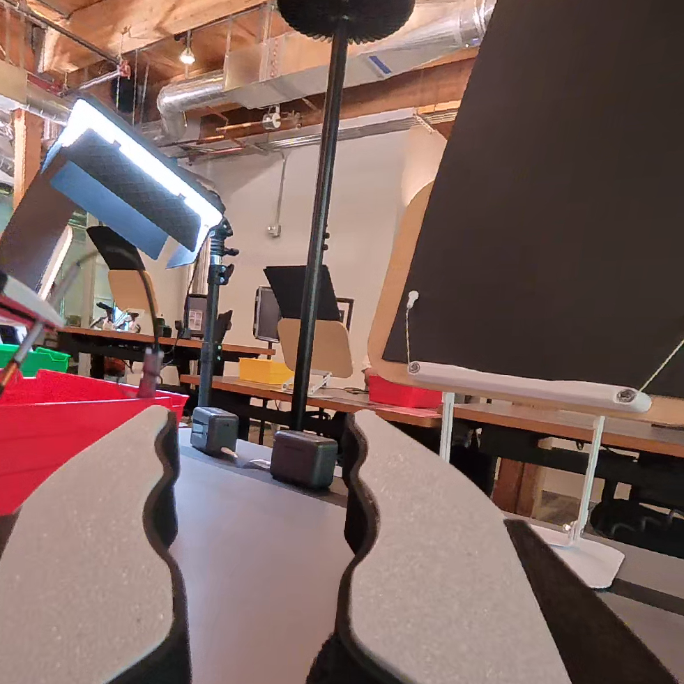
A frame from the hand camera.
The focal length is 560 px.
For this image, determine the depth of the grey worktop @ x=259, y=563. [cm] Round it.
40 centimeters

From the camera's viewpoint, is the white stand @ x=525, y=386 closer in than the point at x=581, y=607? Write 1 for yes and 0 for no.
0

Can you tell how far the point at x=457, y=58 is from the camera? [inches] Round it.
208 inches

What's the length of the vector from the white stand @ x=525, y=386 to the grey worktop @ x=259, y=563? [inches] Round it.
12 inches

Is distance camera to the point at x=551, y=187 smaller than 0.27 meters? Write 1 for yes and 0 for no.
0

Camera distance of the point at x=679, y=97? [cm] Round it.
60 centimeters

